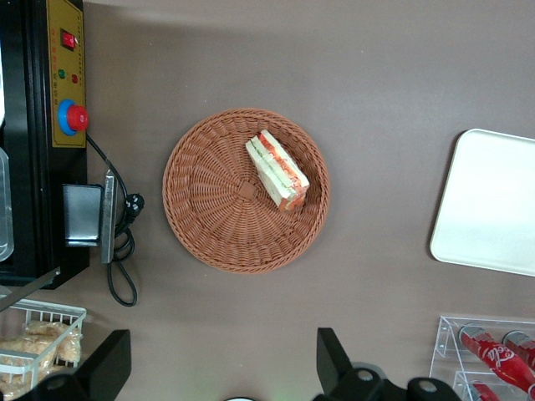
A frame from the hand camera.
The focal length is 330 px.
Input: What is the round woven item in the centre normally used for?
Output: It is normally used for holding or serving food.
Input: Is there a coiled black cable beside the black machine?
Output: Yes, there is.
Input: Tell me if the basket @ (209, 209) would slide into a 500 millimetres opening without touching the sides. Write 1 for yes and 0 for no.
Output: 1
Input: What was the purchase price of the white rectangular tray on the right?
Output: The price of the tray cannot be determined from the photo.
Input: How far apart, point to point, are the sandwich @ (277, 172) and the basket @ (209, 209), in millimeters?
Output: 171
